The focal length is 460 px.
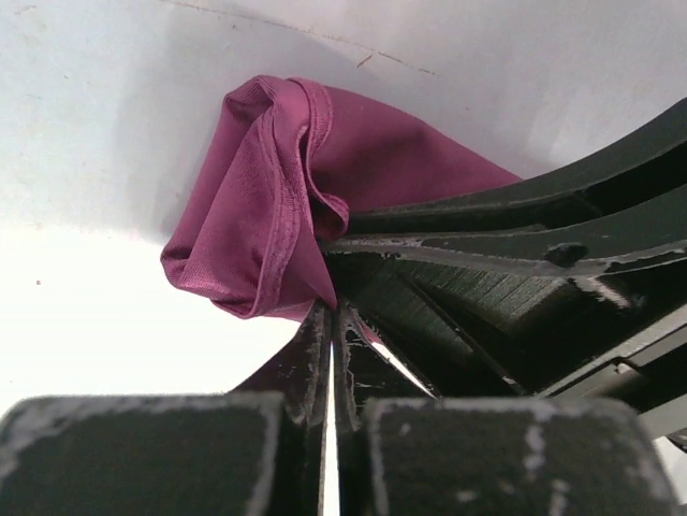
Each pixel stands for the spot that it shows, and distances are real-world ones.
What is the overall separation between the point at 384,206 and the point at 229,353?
8.2 cm

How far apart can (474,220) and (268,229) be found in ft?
0.205

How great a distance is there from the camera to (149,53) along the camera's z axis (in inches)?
5.01

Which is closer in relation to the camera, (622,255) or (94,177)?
(622,255)

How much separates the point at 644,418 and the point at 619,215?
0.176 feet

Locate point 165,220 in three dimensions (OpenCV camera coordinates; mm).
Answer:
(-57, -12, 148)

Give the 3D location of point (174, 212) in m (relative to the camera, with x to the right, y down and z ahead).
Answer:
(-0.055, -0.015, 0.148)

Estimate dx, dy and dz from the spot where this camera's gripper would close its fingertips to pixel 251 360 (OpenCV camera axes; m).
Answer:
(-0.034, 0.023, 0.036)

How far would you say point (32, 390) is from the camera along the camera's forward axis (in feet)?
0.504

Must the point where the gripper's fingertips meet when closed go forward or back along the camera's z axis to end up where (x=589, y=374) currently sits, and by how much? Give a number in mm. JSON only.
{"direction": "back", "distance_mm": 29}

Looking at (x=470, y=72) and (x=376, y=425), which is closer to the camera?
(x=376, y=425)

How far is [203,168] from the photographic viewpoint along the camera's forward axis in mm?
143

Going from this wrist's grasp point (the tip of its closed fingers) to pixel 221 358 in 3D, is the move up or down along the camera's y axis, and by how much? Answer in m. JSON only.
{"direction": "down", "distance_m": 0.021}

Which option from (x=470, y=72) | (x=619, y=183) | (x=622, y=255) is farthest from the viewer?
(x=470, y=72)

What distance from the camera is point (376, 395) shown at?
78 mm

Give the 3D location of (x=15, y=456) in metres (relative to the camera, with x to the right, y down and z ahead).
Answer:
(-0.023, 0.014, 0.031)

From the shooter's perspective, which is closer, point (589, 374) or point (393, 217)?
point (589, 374)

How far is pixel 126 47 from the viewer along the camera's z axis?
12.5 cm

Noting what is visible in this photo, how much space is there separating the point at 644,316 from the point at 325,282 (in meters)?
0.081

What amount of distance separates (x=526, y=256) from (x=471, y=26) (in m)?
0.095

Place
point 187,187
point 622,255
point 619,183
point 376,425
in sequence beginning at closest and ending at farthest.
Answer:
point 376,425 → point 622,255 → point 619,183 → point 187,187

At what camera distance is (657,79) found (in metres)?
0.211

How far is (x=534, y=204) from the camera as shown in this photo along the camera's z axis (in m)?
0.134

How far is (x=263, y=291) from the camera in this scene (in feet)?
0.434

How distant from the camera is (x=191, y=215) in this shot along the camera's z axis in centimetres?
14.4

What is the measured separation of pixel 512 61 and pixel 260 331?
14.2 centimetres

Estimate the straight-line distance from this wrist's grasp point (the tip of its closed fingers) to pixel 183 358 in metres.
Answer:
0.064
